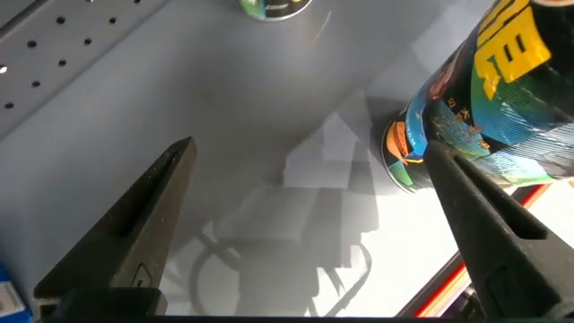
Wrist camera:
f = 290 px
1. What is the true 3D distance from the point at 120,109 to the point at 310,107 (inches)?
~5.4 inches
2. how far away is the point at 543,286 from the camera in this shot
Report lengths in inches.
~2.7 inches
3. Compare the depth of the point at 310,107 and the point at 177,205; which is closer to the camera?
the point at 177,205
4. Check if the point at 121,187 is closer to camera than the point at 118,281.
nope
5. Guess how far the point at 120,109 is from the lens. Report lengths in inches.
~8.3 inches
